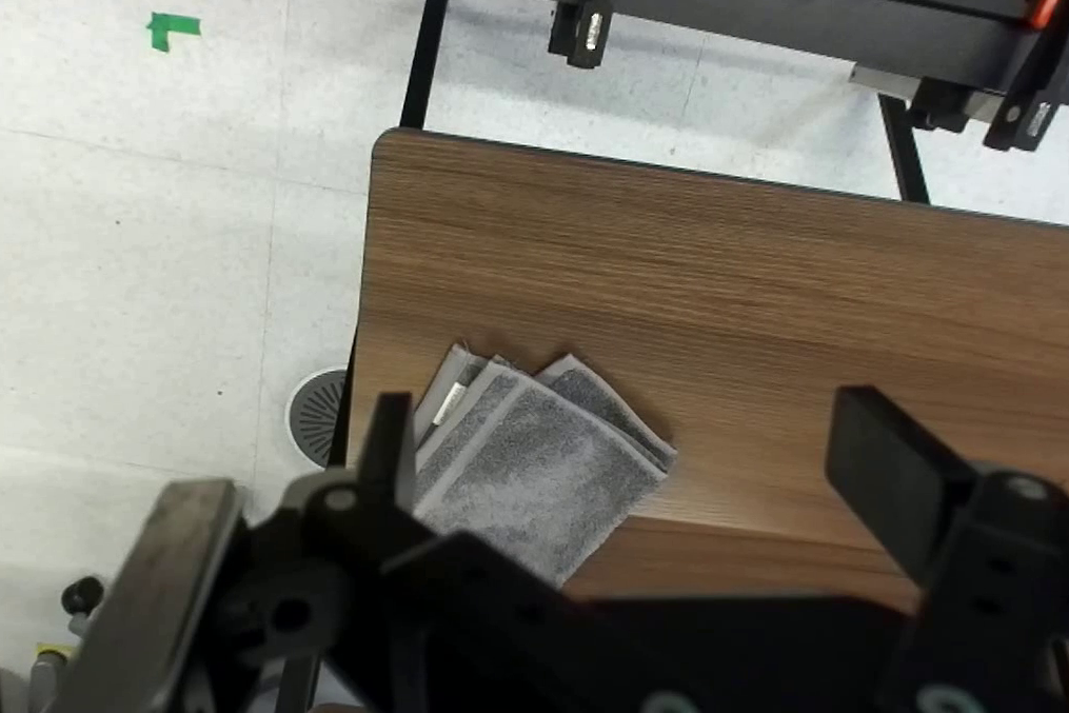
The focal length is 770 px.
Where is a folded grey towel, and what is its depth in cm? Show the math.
Location: (549, 470)
Edge pixels: (422, 402), (633, 507)
Span in pixels = √((633 − 422)² + (507 − 402)²) = 236 px
Physical span ≈ 19.9 cm
Depth = focal length × physical span ÷ span in pixels = 770 × 19.9 ÷ 236 = 64.9 cm
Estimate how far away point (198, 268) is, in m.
1.293
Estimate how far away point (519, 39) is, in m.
1.150
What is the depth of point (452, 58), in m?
1.162
